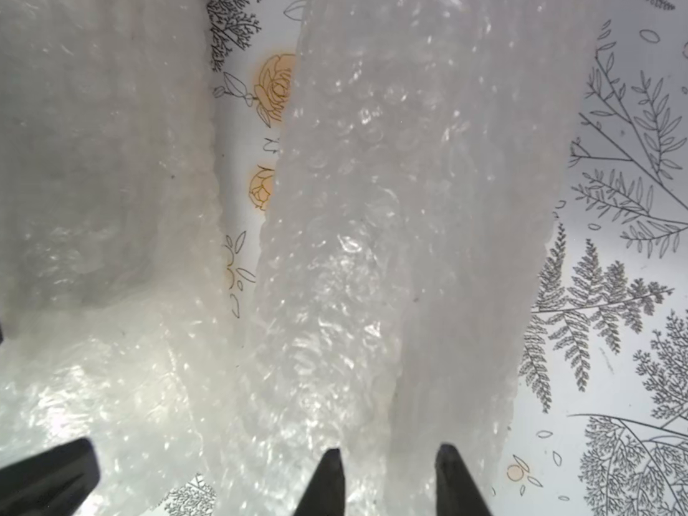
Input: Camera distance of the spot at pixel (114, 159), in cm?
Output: 14.9 cm
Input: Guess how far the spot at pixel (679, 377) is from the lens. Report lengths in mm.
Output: 169 mm
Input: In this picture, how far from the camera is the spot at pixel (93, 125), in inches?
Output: 5.7 in
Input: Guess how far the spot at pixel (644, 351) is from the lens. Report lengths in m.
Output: 0.170 m
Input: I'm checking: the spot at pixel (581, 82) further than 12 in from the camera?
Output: no
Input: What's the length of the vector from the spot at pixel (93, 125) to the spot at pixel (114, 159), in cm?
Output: 1.2 cm
